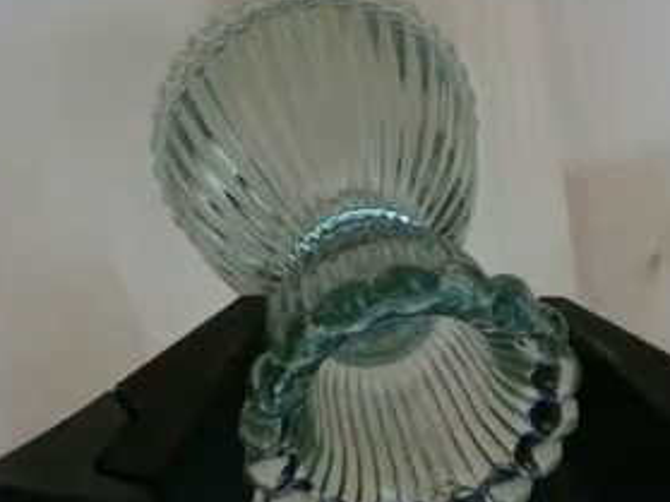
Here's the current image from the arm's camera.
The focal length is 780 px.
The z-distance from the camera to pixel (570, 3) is 231 millimetres.
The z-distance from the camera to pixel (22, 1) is 200 millimetres.
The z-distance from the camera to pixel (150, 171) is 222 millimetres.
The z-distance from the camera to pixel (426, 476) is 97 millimetres.
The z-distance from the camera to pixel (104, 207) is 223 millimetres.
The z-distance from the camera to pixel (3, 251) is 222 millimetres.
